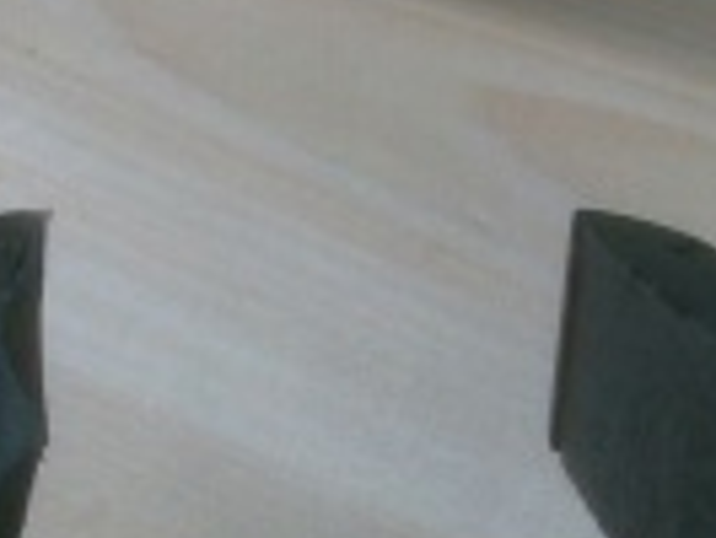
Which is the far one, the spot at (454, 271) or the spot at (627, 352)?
The spot at (454, 271).

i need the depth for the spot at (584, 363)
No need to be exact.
Approx. 10 cm.

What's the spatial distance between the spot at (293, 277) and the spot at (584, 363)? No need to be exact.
Approx. 7 cm.

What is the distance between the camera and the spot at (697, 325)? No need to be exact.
Approx. 9 cm.

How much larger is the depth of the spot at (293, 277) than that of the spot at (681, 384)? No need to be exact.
Approx. 8 cm.

